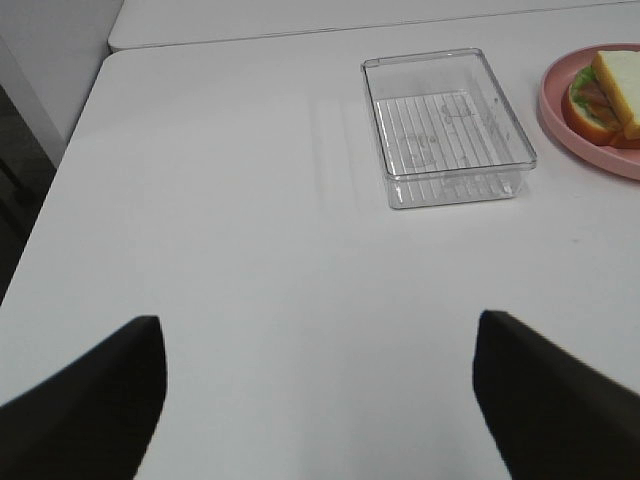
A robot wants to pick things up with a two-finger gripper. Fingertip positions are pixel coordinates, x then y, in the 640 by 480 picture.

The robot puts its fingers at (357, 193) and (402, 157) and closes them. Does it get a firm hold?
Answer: Yes

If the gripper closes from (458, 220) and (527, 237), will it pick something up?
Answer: No

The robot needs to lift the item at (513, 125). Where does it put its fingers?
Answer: [[482, 148], [543, 161]]

